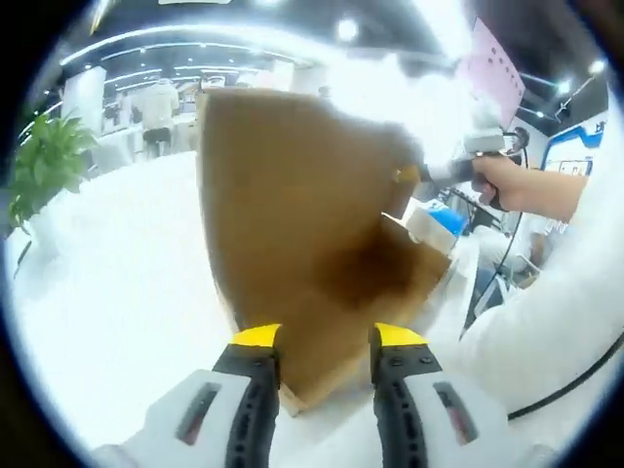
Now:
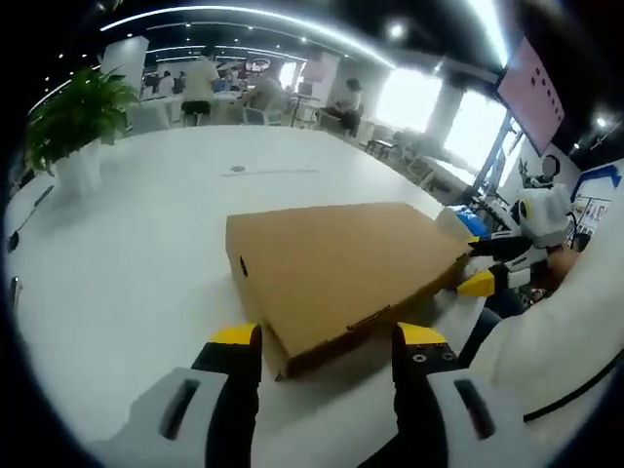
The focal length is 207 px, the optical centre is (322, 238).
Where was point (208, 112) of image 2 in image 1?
[169, 139]
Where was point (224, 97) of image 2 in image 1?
[184, 121]
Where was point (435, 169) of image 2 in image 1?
hidden
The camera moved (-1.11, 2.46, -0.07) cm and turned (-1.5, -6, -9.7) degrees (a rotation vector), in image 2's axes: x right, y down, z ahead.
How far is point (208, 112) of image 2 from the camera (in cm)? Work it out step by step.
Match in image 1: (169, 139)
Lens distortion: too large to triangulate
Depth by eye ≈ 192.6 cm
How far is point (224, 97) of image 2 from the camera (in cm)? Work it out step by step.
Match in image 1: (184, 121)
Lens distortion: too large to triangulate
Depth by eye ≈ 212.6 cm
